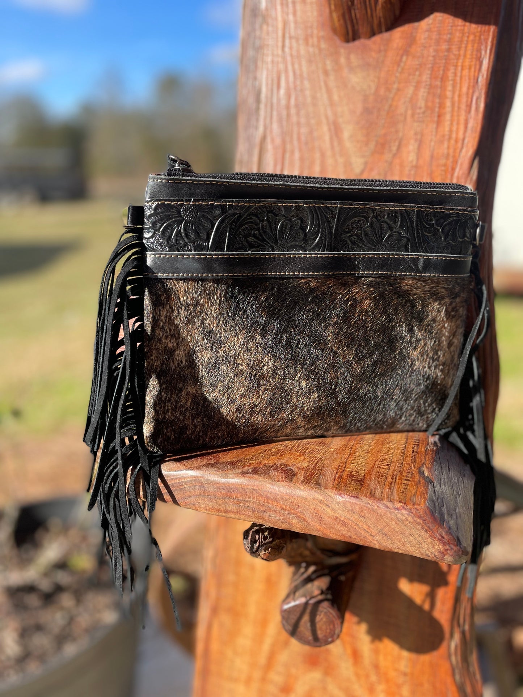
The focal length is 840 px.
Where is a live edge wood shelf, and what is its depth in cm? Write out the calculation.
Pixel: (337, 488)
Endpoints: (136, 483), (471, 502)
Span in the image = sqrt((471 - 136)^2 + (502 - 483)^2) = 336 px
Real span ≈ 24.2 cm
Distance from the camera = focal length * real span / span in the image = 840 * 24.2 / 336 = 60.5 cm
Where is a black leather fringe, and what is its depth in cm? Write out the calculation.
Pixel: (123, 410)
Endpoints: (123, 585), (125, 229)
Span in the image = sqrt((125 - 123)^2 + (585 - 229)^2) = 356 px
Real span ≈ 26.3 cm
Distance from the camera = focal length * real span / span in the image = 840 * 26.3 / 356 = 62.1 cm
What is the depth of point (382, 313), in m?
0.66
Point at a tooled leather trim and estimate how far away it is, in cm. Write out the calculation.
Pixel: (305, 227)
Endpoints: (146, 224), (473, 230)
Span in the image = sqrt((473 - 146)^2 + (230 - 224)^2) = 327 px
Real span ≈ 24.4 cm
Distance from the camera = focal length * real span / span in the image = 840 * 24.4 / 327 = 62.7 cm
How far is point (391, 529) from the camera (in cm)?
58.1
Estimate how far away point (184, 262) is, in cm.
60.5
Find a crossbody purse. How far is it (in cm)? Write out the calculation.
Pixel: (283, 327)
Endpoints: (95, 372), (478, 278)
Span in the image = sqrt((478 - 95)^2 + (372 - 278)^2) = 394 px
Real span ≈ 30.0 cm
Distance from the camera = focal length * real span / span in the image = 840 * 30.0 / 394 = 64.0 cm
